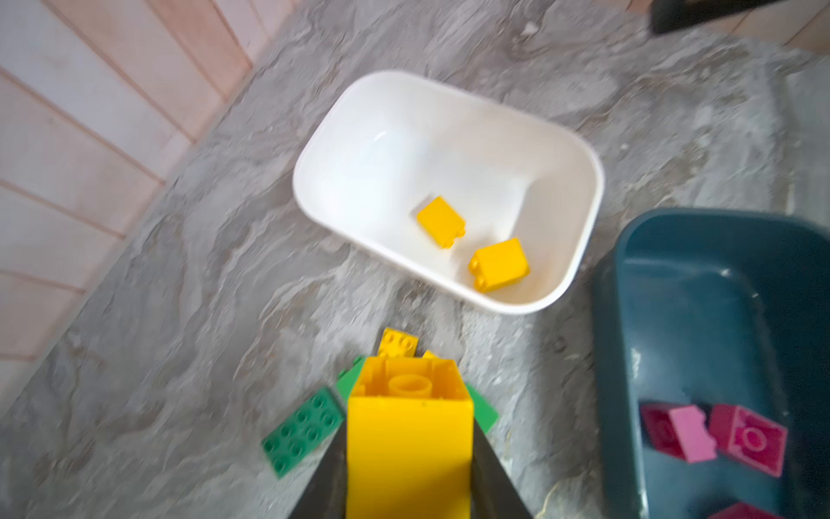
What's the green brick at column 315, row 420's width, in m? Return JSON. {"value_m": 0.032}
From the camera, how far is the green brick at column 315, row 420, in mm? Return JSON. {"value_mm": 239}
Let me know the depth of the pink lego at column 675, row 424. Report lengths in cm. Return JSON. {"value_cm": 20.4}
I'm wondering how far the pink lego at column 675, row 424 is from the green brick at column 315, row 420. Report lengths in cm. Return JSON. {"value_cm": 26.7}
